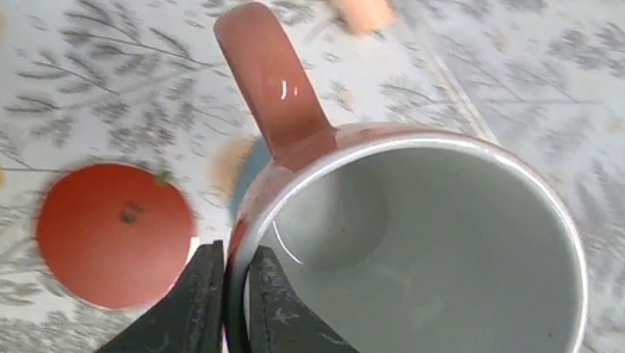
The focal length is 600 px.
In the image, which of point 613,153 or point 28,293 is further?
point 613,153

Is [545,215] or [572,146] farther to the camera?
[572,146]

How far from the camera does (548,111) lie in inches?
16.61

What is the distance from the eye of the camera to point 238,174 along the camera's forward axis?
13.50 inches

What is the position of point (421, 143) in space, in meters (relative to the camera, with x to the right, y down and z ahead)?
(0.022, -0.007, 0.128)

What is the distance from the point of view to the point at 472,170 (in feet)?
0.510

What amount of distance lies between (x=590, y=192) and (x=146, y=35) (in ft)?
1.036

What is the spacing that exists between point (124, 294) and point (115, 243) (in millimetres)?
29

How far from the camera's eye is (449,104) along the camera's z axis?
1.290 feet

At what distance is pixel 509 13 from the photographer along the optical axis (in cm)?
40.9

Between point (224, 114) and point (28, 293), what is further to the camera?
point (224, 114)

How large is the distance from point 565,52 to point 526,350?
323mm

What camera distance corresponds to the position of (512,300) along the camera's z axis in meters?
0.160

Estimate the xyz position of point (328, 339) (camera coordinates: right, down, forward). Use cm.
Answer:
(0.2, 2.4, 8.7)

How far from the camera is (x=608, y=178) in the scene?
0.442 m

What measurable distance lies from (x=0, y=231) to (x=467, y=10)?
0.309 m

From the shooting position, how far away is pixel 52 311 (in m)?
0.306

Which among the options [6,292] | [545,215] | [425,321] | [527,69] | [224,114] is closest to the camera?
[545,215]

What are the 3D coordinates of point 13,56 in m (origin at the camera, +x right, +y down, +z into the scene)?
(-0.155, -0.062, 0.296)

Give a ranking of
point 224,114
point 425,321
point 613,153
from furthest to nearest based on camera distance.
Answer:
point 613,153 > point 224,114 > point 425,321

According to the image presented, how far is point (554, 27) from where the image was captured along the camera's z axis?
0.422 m

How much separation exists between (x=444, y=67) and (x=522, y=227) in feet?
0.834

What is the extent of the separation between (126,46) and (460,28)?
0.209m
